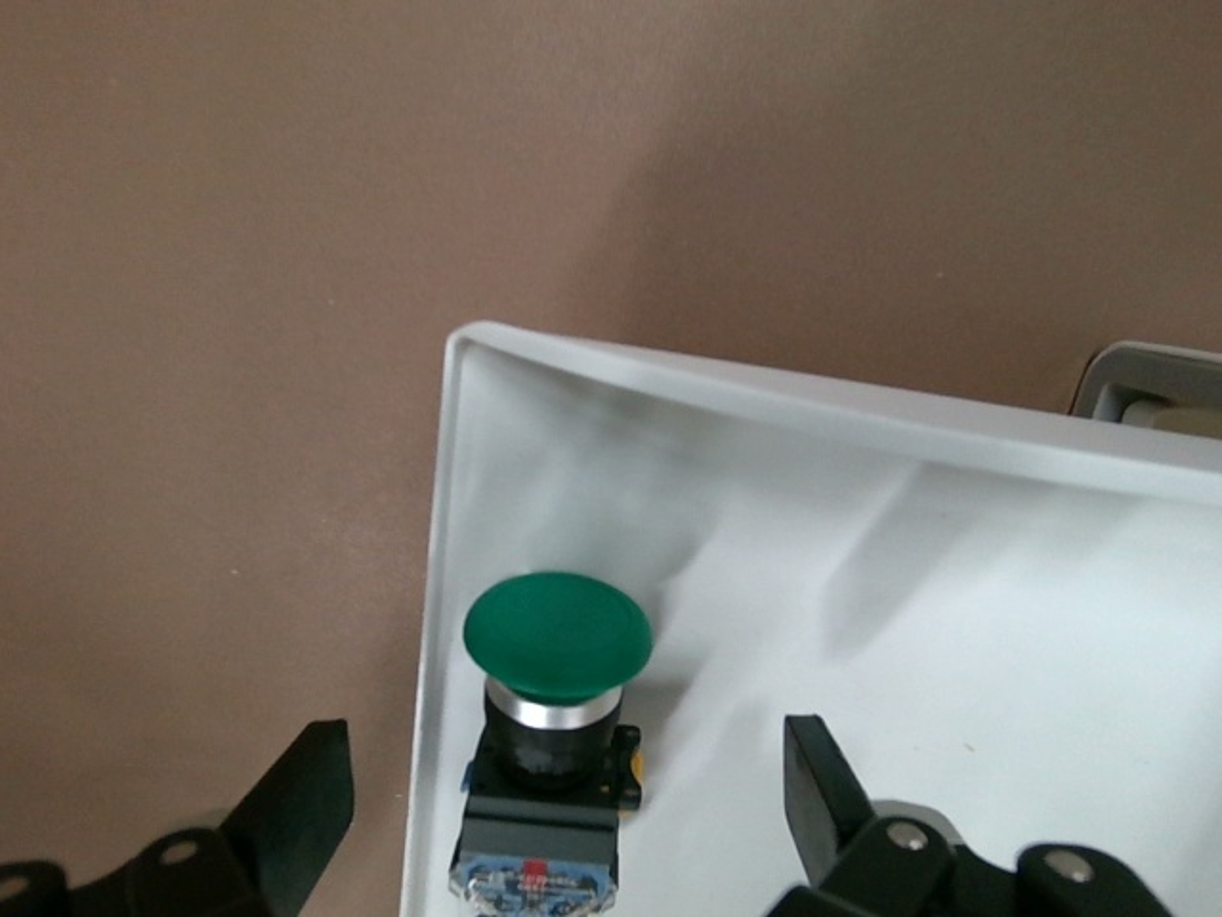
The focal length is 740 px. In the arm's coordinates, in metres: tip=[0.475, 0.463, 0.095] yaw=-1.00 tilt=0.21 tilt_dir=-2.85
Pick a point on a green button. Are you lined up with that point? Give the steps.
Green button: at (562, 639)
Spot straight below the gripper: (566, 730)
Gap right in the picture ≈ 0.000 m
Gap up in the picture ≈ 0.025 m
Picture right, in the arm's axes = (cos(yaw), sin(yaw)) = (cos(-1.00), sin(-1.00)) = (0.540, -0.841)
Picture up, in the arm's axes = (-sin(yaw), cos(yaw)) = (0.841, 0.540)
Move = gap right · picture right + gap up · picture up = 0.000 · (0.540, -0.841) + 0.025 · (0.841, 0.540) = (0.021, 0.014) m
New position = tip + move = (0.475, 0.463) + (0.021, 0.014) = (0.496, 0.477) m
Distance to move = √(0.021² + 0.014²) = 0.025 m
Lined up (within 0.02 m)? 0.025 ≥ 0.02, so no
